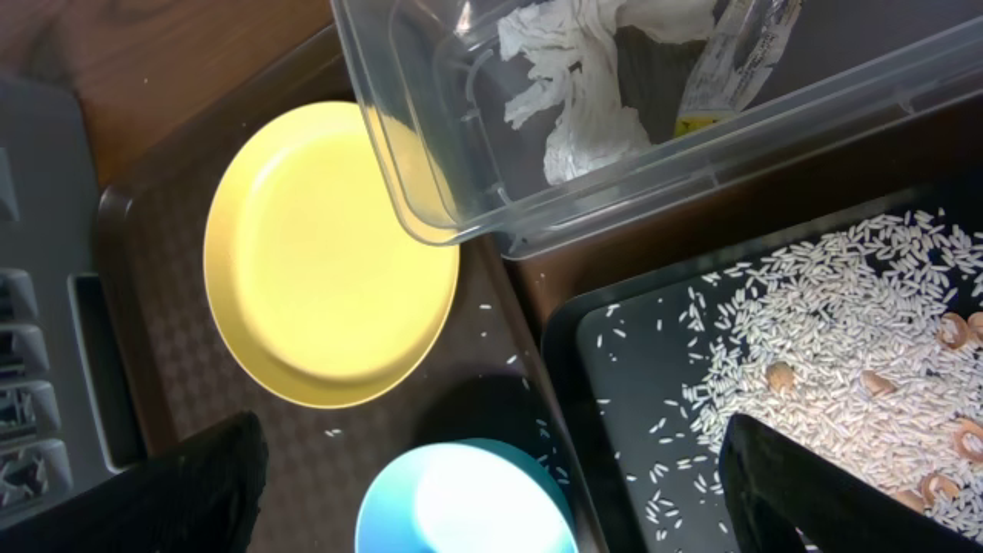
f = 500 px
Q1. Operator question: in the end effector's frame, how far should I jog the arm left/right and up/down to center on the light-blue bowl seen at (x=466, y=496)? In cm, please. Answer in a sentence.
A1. To center the light-blue bowl seen at (x=466, y=496) on the tool axis, the gripper moves 1.3 cm left and 16.5 cm down.

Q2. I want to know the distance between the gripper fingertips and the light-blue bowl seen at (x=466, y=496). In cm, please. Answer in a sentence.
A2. Measured from the fingertips, the light-blue bowl is 21.4 cm away.

